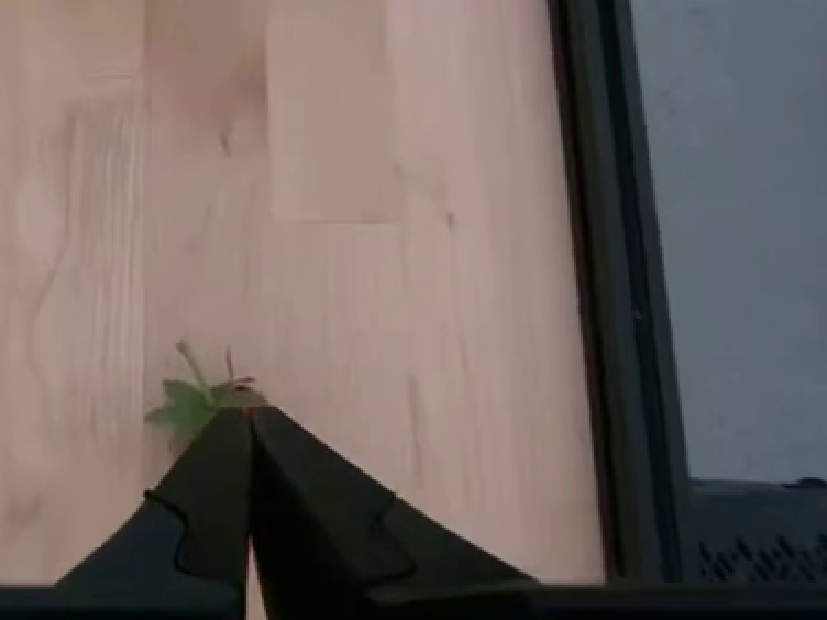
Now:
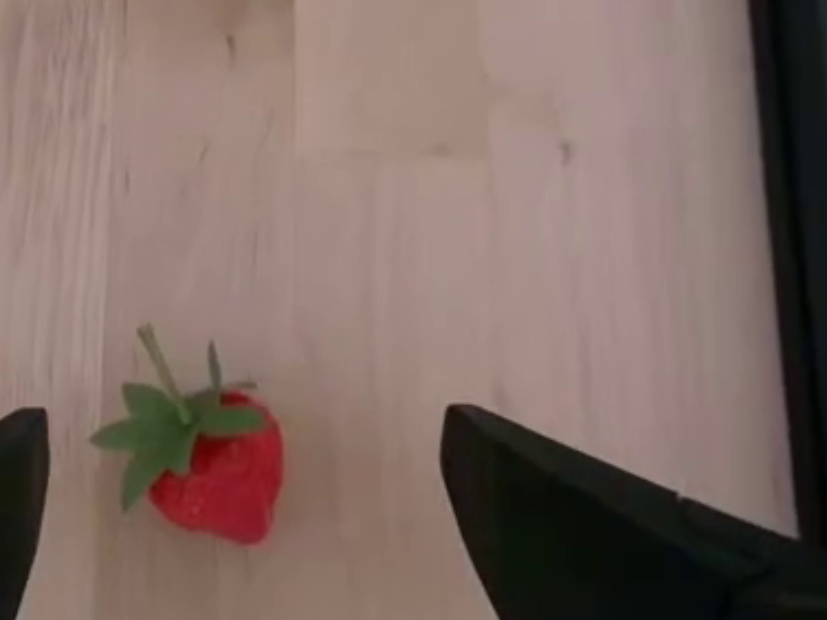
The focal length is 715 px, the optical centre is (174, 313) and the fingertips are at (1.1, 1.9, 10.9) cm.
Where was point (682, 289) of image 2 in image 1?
[524, 313]
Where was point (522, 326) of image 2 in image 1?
[425, 337]
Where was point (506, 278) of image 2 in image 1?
[414, 305]
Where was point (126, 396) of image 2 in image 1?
[166, 389]
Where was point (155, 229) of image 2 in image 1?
[178, 272]
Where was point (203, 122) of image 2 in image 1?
[207, 195]
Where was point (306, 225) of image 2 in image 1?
[282, 269]
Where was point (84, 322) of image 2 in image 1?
[130, 337]
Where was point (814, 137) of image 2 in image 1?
[597, 212]
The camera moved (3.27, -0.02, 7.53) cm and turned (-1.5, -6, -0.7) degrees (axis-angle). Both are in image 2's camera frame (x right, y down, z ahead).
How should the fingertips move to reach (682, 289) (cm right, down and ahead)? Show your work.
Match in image 1: (524, 313)
Lens distortion: small
Without the rotation = (524, 313) rotated by (1.5, 6, 0.7) degrees = (622, 299)
Shift in x = 622 - 682 = -60 px
Pixels from centre = 622 - 174 = 448 px
Depth = (focal length × move right - pixels from centre × move ahead) / shift = (715 × 3.27 - 448 × 7.53) / (-60) = (2338.05 - 3373.44) / (-60) = -1035.39 / (-60) = 17.3 cm
Right of the camera ≈ 12.5 cm
Down from the camera ≈ -0.6 cm
From the fingertips = (right, down, depth) - fingertips = (12.5, -0.6, 17.3) - (1.1, 1.9, 10.9) = (11.4, -2.5, 6.4) cm
Would closing now pinch that exact spot? no
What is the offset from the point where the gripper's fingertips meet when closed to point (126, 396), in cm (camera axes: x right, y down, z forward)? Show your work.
Match in image 1: (166, 389)
Lens distortion: small
Without the rotation = (166, 389) rotated by (1.5, 6, 0.7) degrees = (240, 371)
Shift in x = 240 - 126 = 114 px
Pixels from centre = 240 - 174 = 66 px
Depth = (focal length × move right - pixels from centre × move ahead) / shift = (715 × 3.27 - 66 × 7.53) / 114 = (2338.05 - 496.98) / 114 = 1841.07 / 114 = 16.1 cm
Right of the camera = (x - centre x) × depth / focal length = (126 - 174) × 16.1 / 715 = -1.1 cm
Down from the camera = (y - centre y) × depth / focal length = (396 - 313) × 16.1 / 715 = 1.9 cm
From the fingertips = (right, down, depth) - fingertips = (-1.1, 1.9, 16.1) - (1.1, 1.9, 10.9) = (-2.2, 0.0, 5.2) cm
Would closing now pinch that exact spot? no
